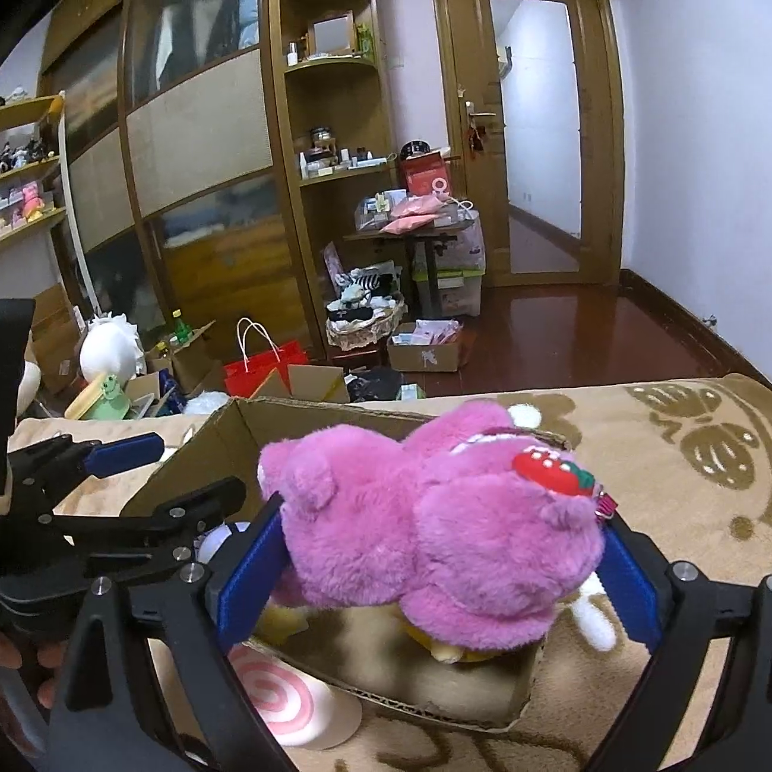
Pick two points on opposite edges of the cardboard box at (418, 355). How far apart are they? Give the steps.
Actual span ≈ 24.2 cm
Opposite edges: (389, 358), (462, 352)
Span in the image = √((462 − 389)² + (358 − 352)²) = 73 px
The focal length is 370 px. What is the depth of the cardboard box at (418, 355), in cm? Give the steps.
Depth = focal length × actual span ÷ span in the image = 370 × 24.2 ÷ 73 = 122.7 cm
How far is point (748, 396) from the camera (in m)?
0.352
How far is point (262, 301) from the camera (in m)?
1.300
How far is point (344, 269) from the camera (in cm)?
139.4
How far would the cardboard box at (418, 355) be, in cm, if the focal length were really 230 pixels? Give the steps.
Depth = focal length × actual span ÷ span in the image = 230 × 24.2 ÷ 73 = 76.2 cm
